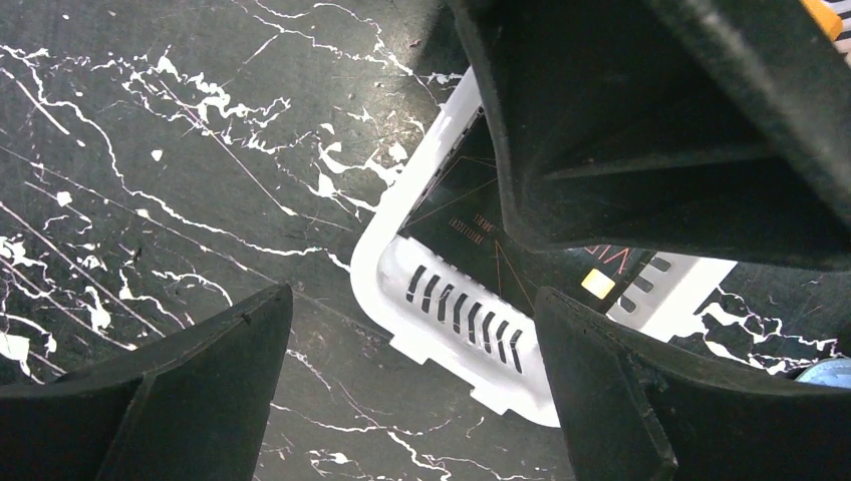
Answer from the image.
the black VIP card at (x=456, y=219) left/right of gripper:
right
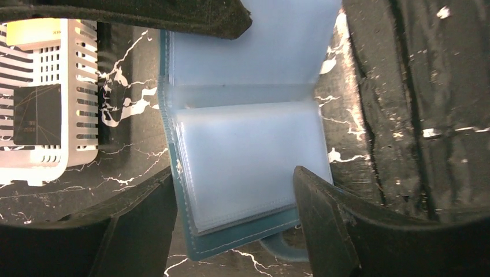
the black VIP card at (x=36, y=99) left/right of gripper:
left
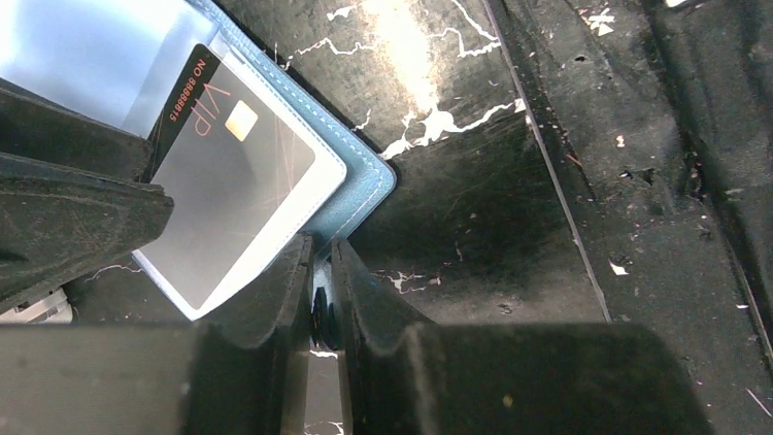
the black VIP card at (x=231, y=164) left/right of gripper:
left
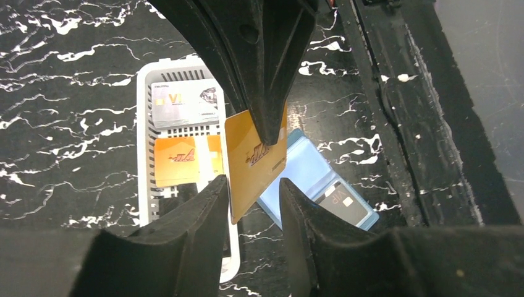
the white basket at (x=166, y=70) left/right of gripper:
left
